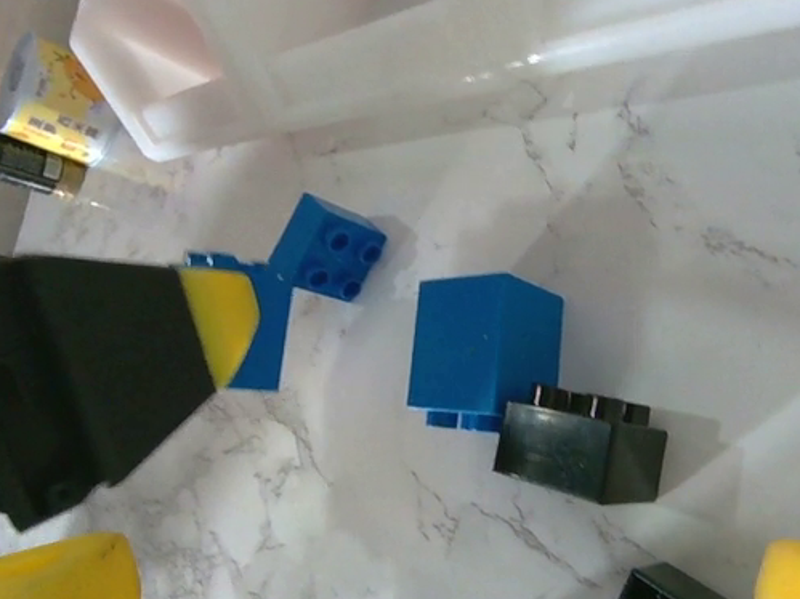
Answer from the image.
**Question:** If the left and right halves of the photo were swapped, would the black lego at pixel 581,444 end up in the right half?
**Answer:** no

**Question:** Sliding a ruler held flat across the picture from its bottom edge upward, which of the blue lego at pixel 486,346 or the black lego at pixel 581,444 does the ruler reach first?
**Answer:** the black lego

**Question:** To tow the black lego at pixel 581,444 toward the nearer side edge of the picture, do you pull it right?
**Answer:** yes

